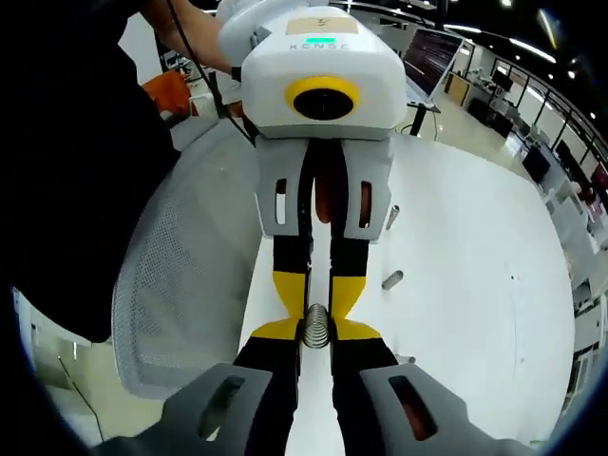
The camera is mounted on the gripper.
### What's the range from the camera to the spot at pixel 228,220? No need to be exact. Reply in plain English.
The depth is 34cm.

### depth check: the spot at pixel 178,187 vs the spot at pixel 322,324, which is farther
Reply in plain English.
I think the spot at pixel 178,187.

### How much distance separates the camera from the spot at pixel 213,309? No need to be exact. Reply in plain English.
30cm or so.

